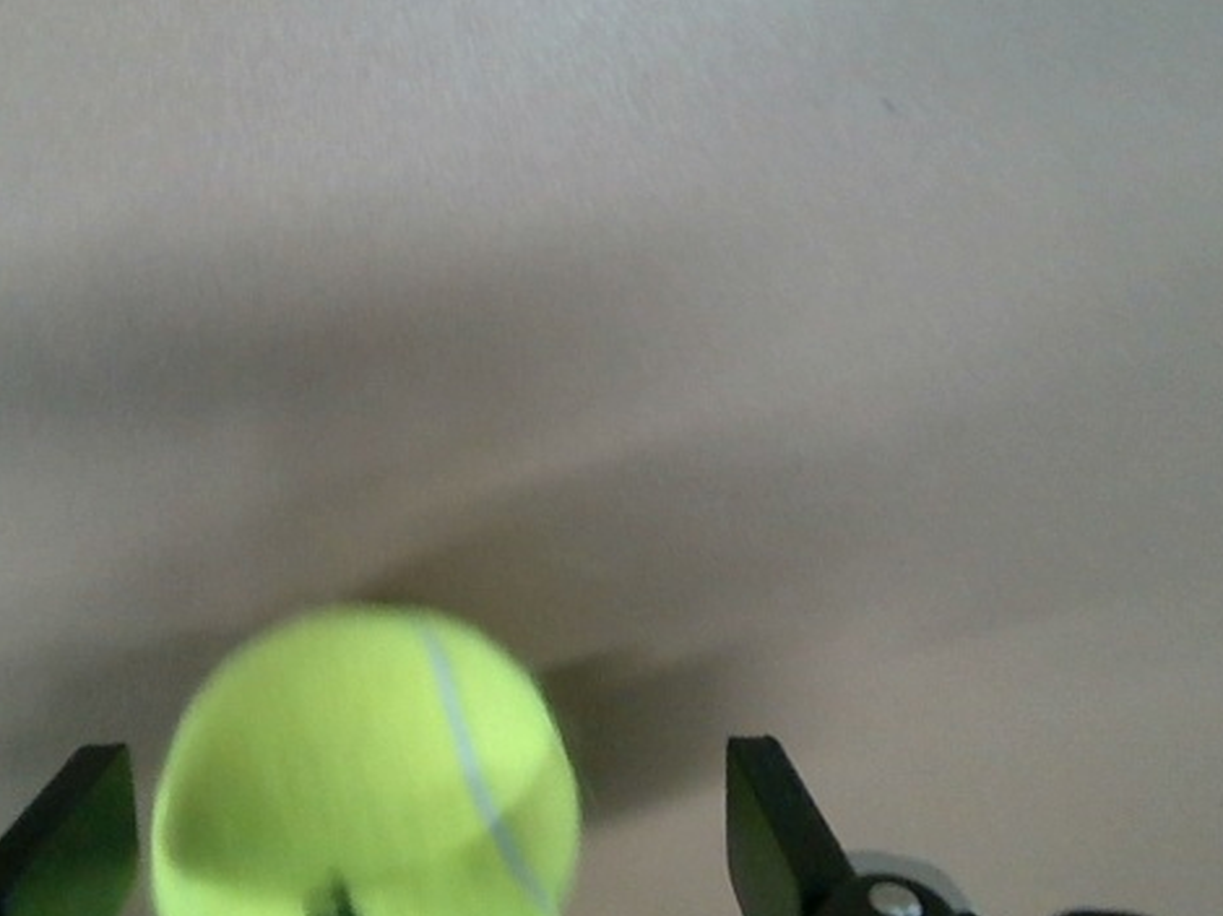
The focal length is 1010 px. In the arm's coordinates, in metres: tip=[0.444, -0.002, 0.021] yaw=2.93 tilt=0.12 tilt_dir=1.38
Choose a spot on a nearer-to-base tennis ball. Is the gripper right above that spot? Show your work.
Nearer-to-base tennis ball: pixel (368, 813)
Spot straight below the gripper: (431, 760)
Error right in the image ~ -0.007 m
Error up in the image ~ 0.013 m, after correcting for the viewing angle (in raw pixels, the point is below the landing spot)
Image right, in the arm's axes = (cos(yaw), sin(yaw)) = (cos(2.93), sin(2.93)) = (-0.978, 0.210)
Image up, in the arm's axes = (-sin(yaw), cos(yaw)) = (-0.210, -0.978)
Move = error right * image right + error up * image up = -0.007 * (-0.978, 0.210) + 0.013 * (-0.210, -0.978) = (0.004, -0.014) m
Goal = tip + move = (0.444, -0.002) + (0.004, -0.014) = (0.448, -0.016) m
Distance to move = sqrt(0.004**2 + (-0.014)**2) = 0.015 m
Lined up (within 0.02 m)? 0.015 < 0.02, so yes
